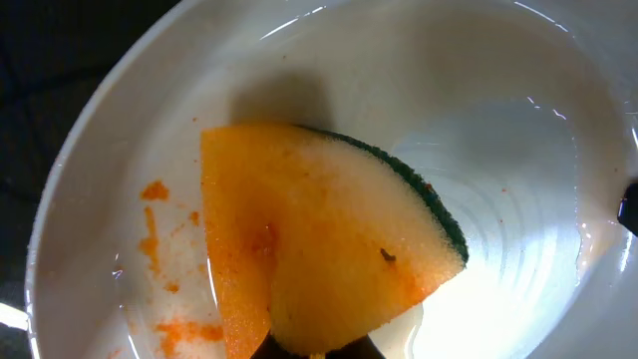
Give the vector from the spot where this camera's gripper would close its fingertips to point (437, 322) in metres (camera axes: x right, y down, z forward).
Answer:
(0.042, 0.016, 0.017)

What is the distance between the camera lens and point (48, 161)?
0.075m

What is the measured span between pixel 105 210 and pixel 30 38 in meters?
0.039

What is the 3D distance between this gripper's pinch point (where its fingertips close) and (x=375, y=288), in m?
0.030

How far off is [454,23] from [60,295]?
4.58 inches

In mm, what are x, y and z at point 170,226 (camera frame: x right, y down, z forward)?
(-39, 12, 84)

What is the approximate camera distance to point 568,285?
12.1 cm

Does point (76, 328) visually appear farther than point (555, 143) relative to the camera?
No

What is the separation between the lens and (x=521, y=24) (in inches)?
3.32

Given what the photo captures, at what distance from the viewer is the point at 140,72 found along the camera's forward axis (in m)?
0.069

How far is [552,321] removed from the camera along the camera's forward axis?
4.84 inches

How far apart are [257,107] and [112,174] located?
0.038 metres

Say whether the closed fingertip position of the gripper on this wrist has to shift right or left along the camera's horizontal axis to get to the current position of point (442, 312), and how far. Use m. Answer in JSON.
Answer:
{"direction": "right", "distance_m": 0.043}

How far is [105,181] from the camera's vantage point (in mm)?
75

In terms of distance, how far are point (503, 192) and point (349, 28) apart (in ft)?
0.227

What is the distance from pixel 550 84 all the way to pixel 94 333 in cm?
14.1

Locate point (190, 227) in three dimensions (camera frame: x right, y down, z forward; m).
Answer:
(-0.034, 0.012, 0.085)

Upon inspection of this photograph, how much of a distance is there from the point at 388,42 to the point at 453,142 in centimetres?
3.4

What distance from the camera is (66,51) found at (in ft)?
0.226

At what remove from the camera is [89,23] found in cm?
6.8

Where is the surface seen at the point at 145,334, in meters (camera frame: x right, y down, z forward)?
(-0.048, 0.042, 0.088)

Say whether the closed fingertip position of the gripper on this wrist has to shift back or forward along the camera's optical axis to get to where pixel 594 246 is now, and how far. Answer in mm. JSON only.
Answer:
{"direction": "forward", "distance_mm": 21}

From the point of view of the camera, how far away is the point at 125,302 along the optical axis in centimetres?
8.5

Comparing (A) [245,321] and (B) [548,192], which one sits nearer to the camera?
(A) [245,321]
